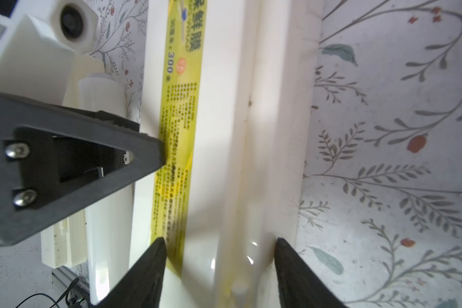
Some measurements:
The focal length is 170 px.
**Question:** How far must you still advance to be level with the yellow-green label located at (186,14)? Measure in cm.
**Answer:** Approximately 5.1 centimetres.

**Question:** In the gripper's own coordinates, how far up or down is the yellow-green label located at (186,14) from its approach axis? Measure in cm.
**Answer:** Go 10.8 centimetres up.

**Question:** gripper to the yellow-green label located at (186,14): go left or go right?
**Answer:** I'd say left.

